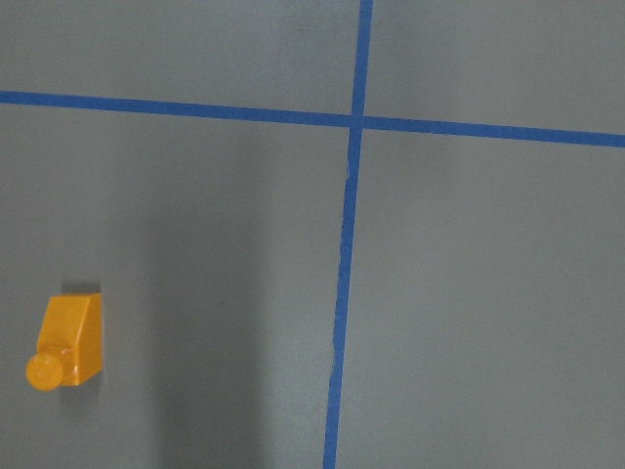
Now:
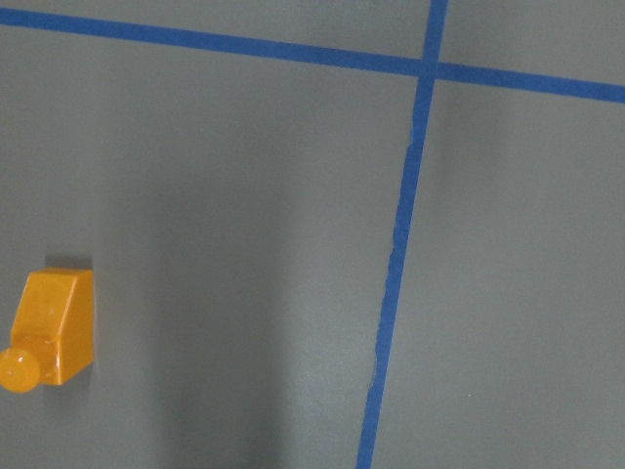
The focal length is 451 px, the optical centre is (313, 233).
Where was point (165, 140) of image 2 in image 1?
[157, 185]
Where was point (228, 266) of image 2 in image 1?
[210, 282]
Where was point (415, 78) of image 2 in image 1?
[347, 129]
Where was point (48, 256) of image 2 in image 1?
[64, 285]
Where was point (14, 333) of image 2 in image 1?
[39, 344]
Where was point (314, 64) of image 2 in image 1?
[271, 123]
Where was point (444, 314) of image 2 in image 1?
[386, 310]
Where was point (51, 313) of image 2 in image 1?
[69, 327]
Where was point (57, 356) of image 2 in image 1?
[75, 361]
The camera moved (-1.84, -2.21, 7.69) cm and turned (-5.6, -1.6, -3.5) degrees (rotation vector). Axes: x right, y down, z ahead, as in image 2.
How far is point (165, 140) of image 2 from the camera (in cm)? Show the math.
In image 1: (157, 185)
Lens distortion: small
Corrected for the turn = (157, 185) rotated by (5.6, 1.6, 3.5) degrees = (173, 131)
Disparity in y = 131 − 140 = -9 px, too small to triangulate
Depth by eye ≈ 28.5 cm
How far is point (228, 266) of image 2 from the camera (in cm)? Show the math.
In image 1: (210, 282)
Lens distortion: small
Corrected for the turn = (210, 282) rotated by (5.6, 1.6, 3.5) degrees = (222, 232)
Disparity in y = 232 − 266 = -34 px
Pixels from centre = 232 − 233 = -1 px
Depth = (focal length × move down − pixels from centre × move ahead) / disparity = (451 × (-2.21) − (-1) × 7.69) / (-34) = (-996.71 − (-7.69)) / (-34) = -989.02 / (-34) = 29.1 cm
